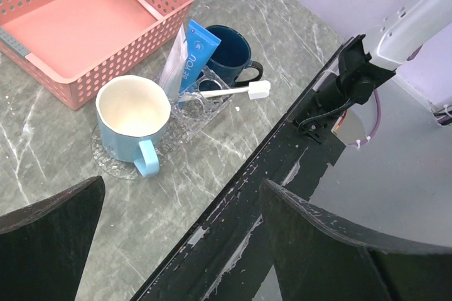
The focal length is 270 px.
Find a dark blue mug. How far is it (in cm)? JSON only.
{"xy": [231, 47], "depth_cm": 47.2}
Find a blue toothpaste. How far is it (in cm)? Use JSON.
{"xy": [201, 47], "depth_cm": 34.7}
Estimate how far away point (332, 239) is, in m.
0.072
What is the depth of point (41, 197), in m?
0.348
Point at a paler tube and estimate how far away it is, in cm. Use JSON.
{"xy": [174, 59], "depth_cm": 32.2}
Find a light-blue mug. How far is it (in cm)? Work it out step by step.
Position in the image: (134, 116)
Opposite edges: (122, 160), (139, 76)
Size in the image = √((139 − 122)² + (160 − 76)²) = 86 px
True size ≈ 10.9 cm
Distance from the camera = focal length × true size / size in the image = 270 × 10.9 / 86 = 34.2 cm
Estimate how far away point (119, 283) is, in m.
0.333
